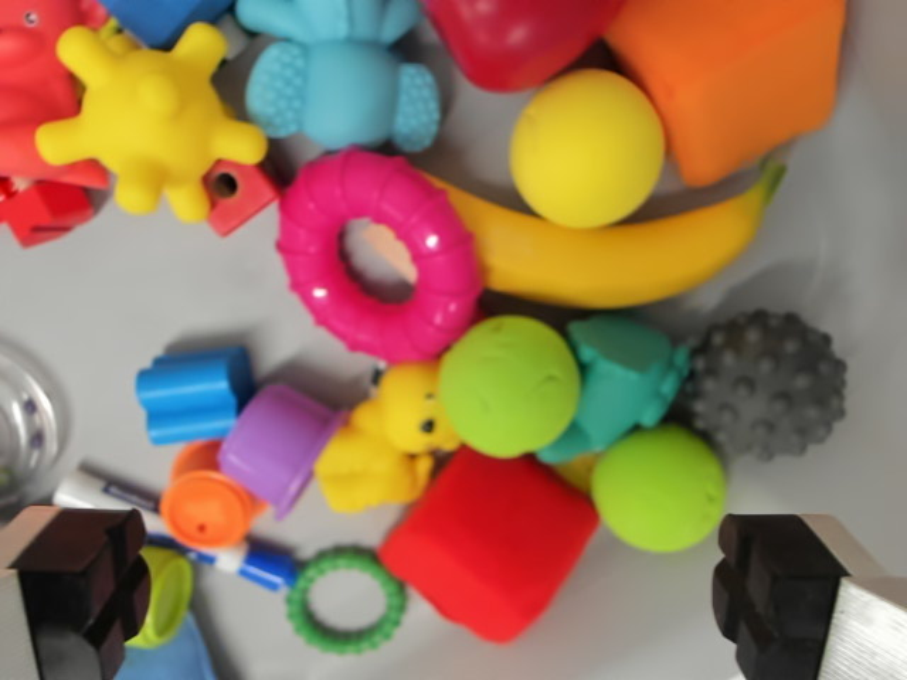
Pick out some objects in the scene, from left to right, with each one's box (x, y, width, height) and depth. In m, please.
yellow star-shaped toy: [37, 24, 229, 198]; 0.249 m
blue marker: [54, 470, 245, 121]; 0.368 m
red cube: [204, 160, 75, 77]; 0.298 m
purple cup: [218, 385, 129, 135]; 0.312 m
pink ring: [278, 149, 204, 214]; 0.283 m
green ring: [286, 547, 121, 107]; 0.386 m
red cube: [380, 448, 219, 195]; 0.329 m
red apple: [421, 0, 203, 92]; 0.260 m
yellow banana: [429, 160, 356, 149]; 0.303 m
green ball: [439, 316, 142, 142]; 0.284 m
yellow ball: [510, 69, 155, 159]; 0.278 m
green ball: [591, 425, 135, 127]; 0.324 m
orange block: [605, 0, 241, 186]; 0.279 m
gray spiky ball: [680, 310, 166, 149]; 0.302 m

